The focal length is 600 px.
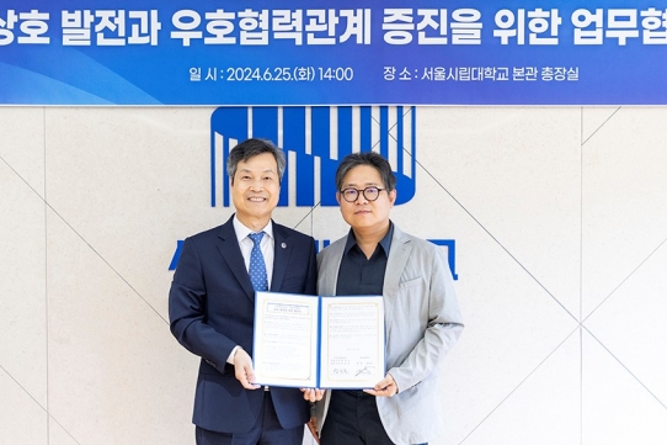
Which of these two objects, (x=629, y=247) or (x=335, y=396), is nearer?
(x=335, y=396)

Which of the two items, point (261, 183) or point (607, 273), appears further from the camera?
point (607, 273)

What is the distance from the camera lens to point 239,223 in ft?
6.41

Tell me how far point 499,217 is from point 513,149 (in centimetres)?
29

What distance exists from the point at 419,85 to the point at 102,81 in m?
1.32

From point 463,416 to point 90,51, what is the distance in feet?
7.21

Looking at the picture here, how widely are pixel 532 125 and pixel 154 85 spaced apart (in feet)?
5.21

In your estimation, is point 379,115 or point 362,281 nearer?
point 362,281

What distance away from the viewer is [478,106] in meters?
2.53

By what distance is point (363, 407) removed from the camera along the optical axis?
1866mm

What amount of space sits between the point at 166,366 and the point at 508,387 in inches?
57.6

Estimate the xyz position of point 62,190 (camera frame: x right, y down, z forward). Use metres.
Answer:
(-1.16, -0.14, 2.53)

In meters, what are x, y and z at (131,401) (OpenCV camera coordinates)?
(-0.87, 0.77, 2.55)

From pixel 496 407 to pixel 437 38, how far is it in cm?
157

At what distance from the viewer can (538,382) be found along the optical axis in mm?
2566

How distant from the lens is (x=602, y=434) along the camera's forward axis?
2569mm

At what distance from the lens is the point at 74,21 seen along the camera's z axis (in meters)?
2.48

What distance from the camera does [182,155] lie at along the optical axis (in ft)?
8.30

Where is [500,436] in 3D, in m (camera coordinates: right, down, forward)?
(0.71, 0.91, 2.57)

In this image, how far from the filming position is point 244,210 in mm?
1918

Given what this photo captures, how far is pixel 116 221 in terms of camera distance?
99.8 inches
